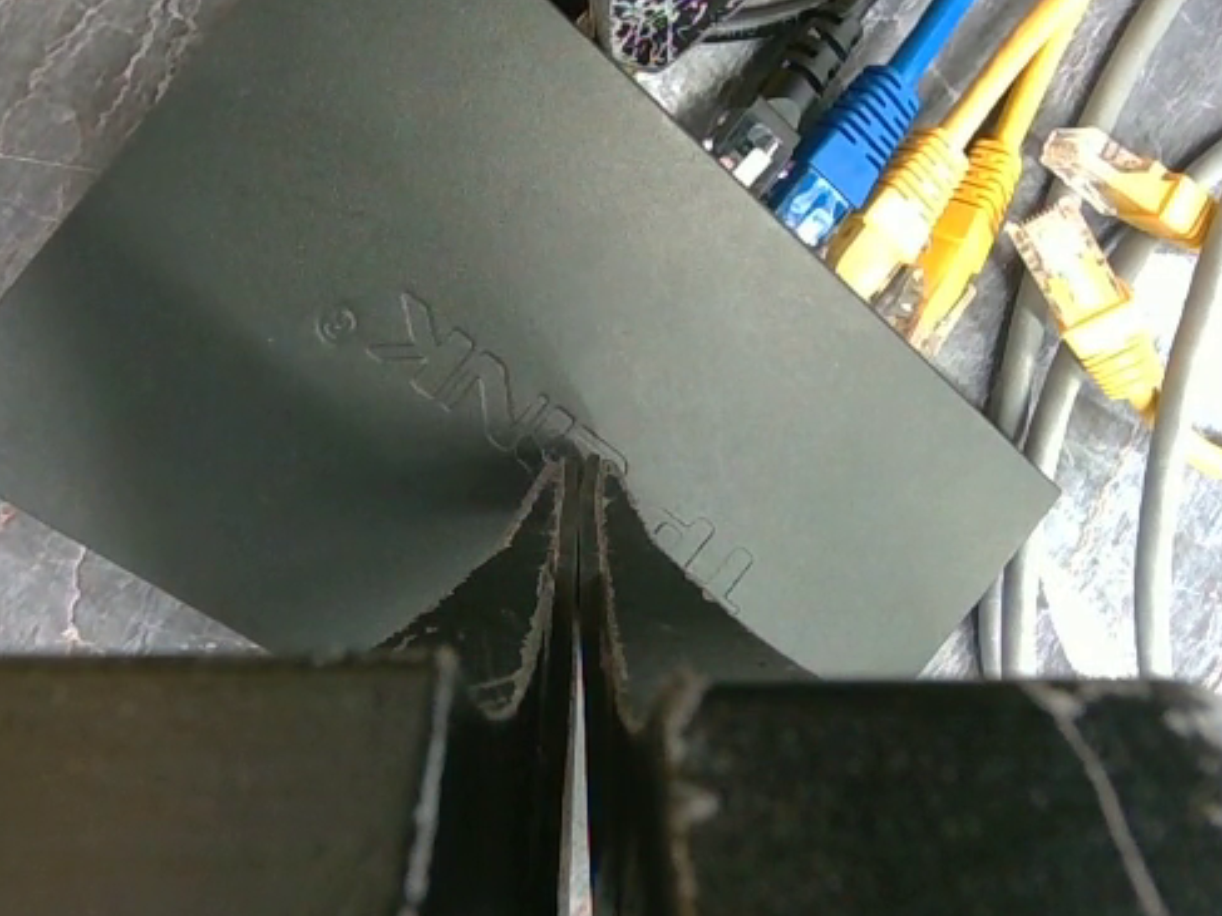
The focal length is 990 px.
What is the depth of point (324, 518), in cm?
14.3
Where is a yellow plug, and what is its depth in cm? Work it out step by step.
Pixel: (1125, 184)
Edge pixels: (1111, 215), (1143, 155)
Size in the image = sqrt((1143 - 1111)^2 + (215 - 155)^2) = 68 px
True size: about 1.2 cm
Depth = focal length * true size / size in the image = 990 * 1.2 / 68 = 17.5 cm
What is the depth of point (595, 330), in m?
0.149
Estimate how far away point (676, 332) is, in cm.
15.3
